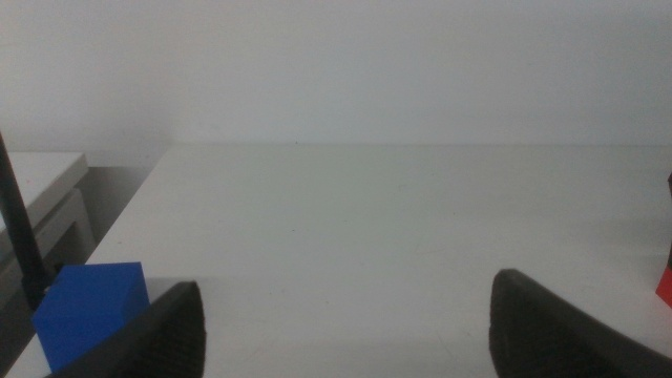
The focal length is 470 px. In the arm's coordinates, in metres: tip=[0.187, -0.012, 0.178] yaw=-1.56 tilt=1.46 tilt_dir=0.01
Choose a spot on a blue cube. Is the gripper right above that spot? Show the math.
Blue cube: at (91, 309)
Spot straight below the gripper: below the image
Offset right in the image ≈ -0.151 m
Offset up in the image ≈ 0.137 m
Image right, in the arm's axes = (cos(yaw), sin(yaw)) = (cos(-1.56), sin(-1.56)) = (0.011, -1.000)
Image up, in the arm's axes = (-sin(yaw), cos(yaw)) = (1.000, 0.011)
Move = offset right * image right + offset up * image up = -0.151 * (0.011, -1.000) + 0.137 * (1.000, 0.011) = (0.135, 0.153) m
Goal = tip + move = (0.187, -0.012) + (0.135, 0.153) = (0.322, 0.141) m
Distance to move = sqrt(0.135^2 + 0.153^2) = 0.204 m
Lined up (within 0.02 m)? 0.204 >= 0.02, so no
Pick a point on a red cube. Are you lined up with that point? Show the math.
Red cube: at (666, 286)
Spot straight below the gripper: below the image
Offset right in the image ≈ 0.259 m
Offset up in the image ≈ 0.205 m
Image right, in the arm's axes = (cos(yaw), sin(yaw)) = (cos(-1.56), sin(-1.56)) = (0.011, -1.000)
Image up, in the arm's axes = (-sin(yaw), cos(yaw)) = (1.000, 0.011)
Move = offset right * image right + offset up * image up = 0.259 * (0.011, -1.000) + 0.205 * (1.000, 0.011) = (0.208, -0.257) m
Goal = tip + move = (0.187, -0.012) + (0.208, -0.257) = (0.395, -0.269) m
Distance to move = sqrt(0.208^2 + (-0.257)^2) = 0.331 m
Lined up (within 0.02 m)? 0.331 >= 0.02, so no
